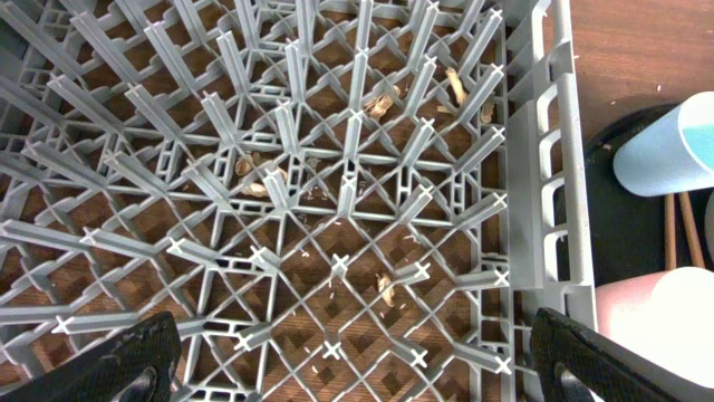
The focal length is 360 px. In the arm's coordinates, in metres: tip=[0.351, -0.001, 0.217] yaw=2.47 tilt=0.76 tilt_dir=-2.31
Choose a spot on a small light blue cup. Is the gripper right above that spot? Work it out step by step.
Small light blue cup: pixel (663, 166)
Where the gripper would land: (338, 318)
Gap right in the image: about 0.276 m
Gap up in the image: about 0.127 m
Image right, in the arm's axes = (cos(yaw), sin(yaw)) = (cos(2.47), sin(2.47)) = (-0.783, 0.622)
Image up, in the arm's axes = (-sin(yaw), cos(yaw)) = (-0.622, -0.783)
Move = gap right * image right + gap up * image up = 0.276 * (-0.783, 0.622) + 0.127 * (-0.622, -0.783) = (-0.295, 0.072) m
New position = tip + move = (0.351, -0.001) + (-0.295, 0.072) = (0.056, 0.071) m
Distance to move = sqrt((-0.295)^2 + 0.072^2) = 0.304 m
Lined up (within 0.02 m)? 0.304 >= 0.02, so no
